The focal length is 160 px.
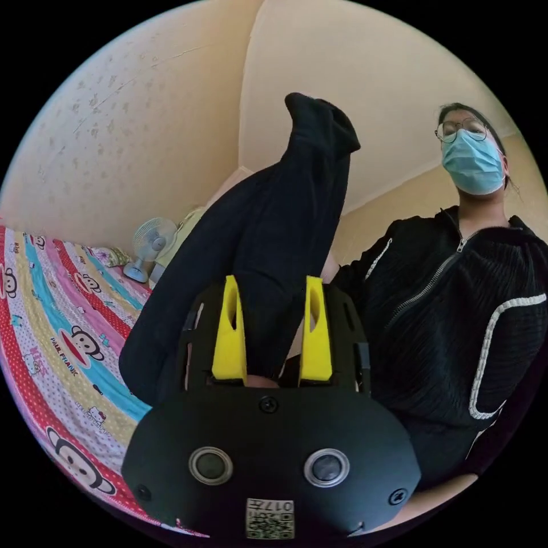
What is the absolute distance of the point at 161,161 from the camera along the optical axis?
113.7 cm
